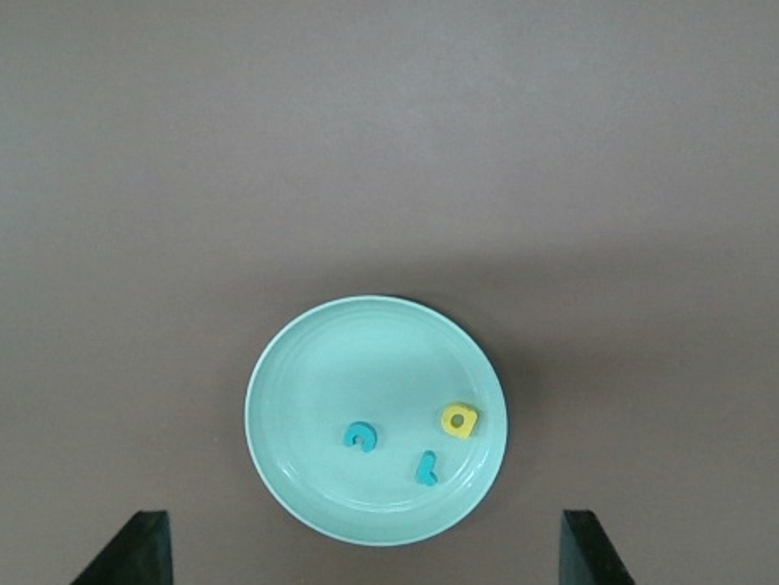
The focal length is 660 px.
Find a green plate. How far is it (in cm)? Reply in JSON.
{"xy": [379, 362], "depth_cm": 50.8}
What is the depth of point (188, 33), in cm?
48.0
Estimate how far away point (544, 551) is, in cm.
52.7
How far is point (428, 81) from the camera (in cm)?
47.4
